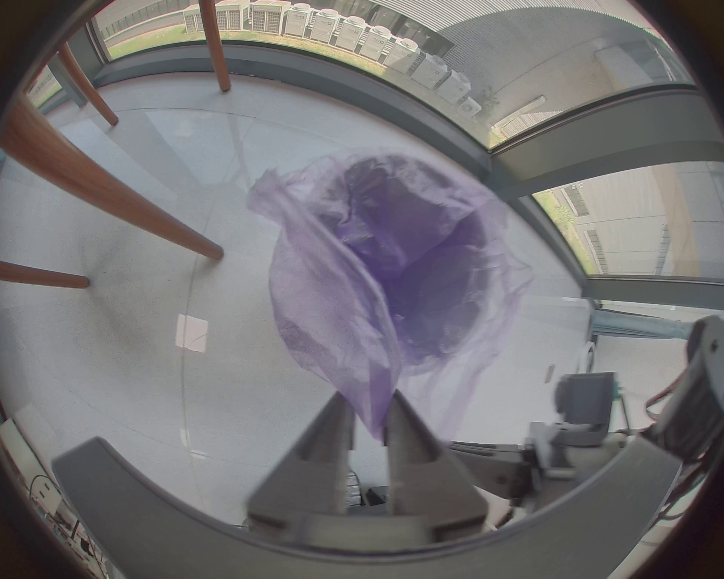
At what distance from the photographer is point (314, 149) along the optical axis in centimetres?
36.5

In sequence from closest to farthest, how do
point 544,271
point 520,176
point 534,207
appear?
1. point 520,176
2. point 534,207
3. point 544,271

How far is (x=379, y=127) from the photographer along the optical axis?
413 millimetres

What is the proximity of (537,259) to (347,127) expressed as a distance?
2.961 ft

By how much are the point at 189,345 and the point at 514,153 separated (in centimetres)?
91.6

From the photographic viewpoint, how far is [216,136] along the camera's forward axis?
28.7 centimetres

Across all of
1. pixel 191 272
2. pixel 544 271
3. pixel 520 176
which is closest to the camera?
pixel 191 272

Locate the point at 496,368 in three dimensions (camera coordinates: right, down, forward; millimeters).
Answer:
(490, 282, 605)

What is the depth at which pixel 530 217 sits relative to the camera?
2.038 feet

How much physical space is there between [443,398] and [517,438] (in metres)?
0.924

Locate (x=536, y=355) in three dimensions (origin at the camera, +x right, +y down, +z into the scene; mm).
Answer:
(851, 318, 740)

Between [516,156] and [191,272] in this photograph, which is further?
[516,156]

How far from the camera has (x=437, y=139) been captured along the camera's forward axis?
1.436ft

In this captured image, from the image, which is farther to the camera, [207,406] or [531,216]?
[531,216]

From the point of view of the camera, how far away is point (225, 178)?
0.307 m

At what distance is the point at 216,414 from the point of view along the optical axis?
0.317m

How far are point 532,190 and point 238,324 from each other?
768 millimetres

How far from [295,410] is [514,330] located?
778 mm

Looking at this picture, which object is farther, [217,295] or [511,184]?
[511,184]

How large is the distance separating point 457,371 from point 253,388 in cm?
54.2

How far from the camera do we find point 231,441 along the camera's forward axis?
326 mm

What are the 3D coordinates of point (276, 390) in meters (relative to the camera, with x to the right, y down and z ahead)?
(-0.178, 0.207, 0.362)

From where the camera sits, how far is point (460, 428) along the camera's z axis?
56.0 centimetres
